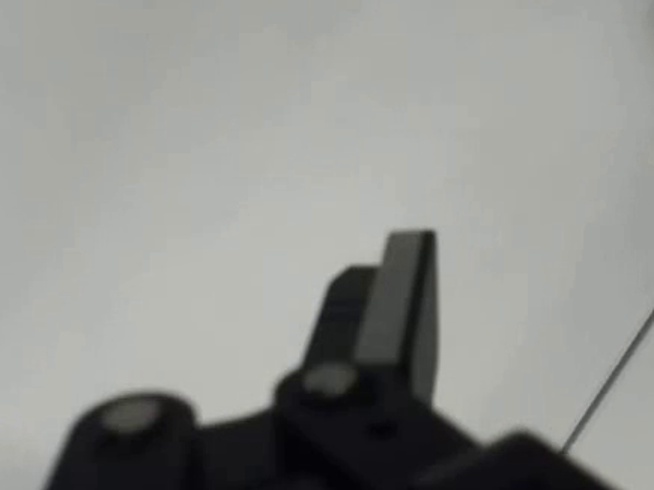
### distance from camera to pixel (71,233)? Use cm.
34.2 cm

### distance from camera to pixel (187,77)? Use cm.
32.7 cm

### distance from camera to pixel (289,326)? Use cm.
35.3 cm

### distance from camera to pixel (33,341)? Use cm.
35.3 cm

